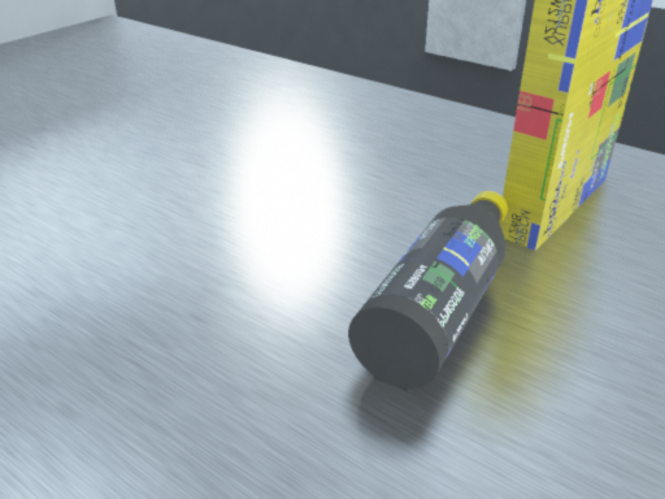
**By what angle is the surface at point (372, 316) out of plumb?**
0°

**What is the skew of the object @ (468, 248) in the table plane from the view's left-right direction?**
61°

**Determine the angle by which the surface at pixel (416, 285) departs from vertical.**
87°

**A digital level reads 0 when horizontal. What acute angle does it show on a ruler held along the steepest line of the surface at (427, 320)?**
37°

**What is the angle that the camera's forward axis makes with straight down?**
56°

